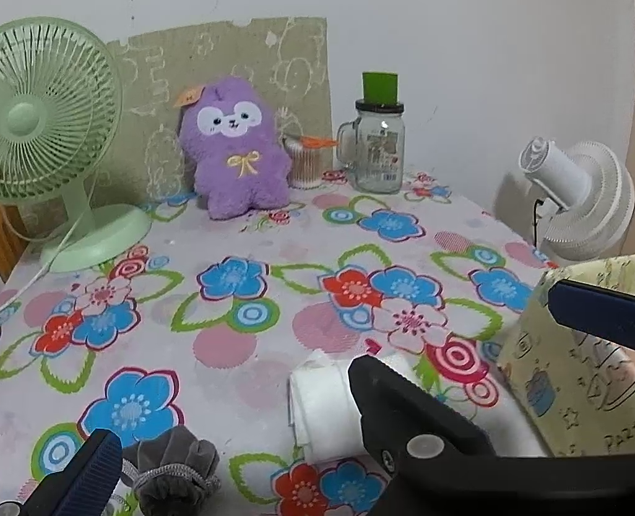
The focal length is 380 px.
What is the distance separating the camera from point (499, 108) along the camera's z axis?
2.438 ft

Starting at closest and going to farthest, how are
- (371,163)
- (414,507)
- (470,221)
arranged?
(414,507)
(470,221)
(371,163)

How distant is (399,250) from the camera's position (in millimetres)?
431

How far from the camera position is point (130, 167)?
0.559m

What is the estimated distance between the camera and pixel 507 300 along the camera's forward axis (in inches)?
14.01

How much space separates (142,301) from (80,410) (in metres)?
0.141

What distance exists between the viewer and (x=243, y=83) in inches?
21.39

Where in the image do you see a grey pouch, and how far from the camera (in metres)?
[170, 475], 0.165 metres

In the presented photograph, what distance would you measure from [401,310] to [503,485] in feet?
0.972

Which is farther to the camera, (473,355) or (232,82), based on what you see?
(232,82)

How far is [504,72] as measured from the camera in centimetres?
70.0

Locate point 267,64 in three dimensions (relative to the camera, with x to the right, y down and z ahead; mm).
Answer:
(-69, -320, 564)

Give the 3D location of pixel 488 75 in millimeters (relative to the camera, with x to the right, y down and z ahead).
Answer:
(370, -401, 693)

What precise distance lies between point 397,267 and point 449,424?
1.116 feet

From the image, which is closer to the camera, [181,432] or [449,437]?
[449,437]

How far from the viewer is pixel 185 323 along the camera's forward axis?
1.063 feet

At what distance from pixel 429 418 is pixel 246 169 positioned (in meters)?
0.466

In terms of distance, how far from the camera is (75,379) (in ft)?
0.859
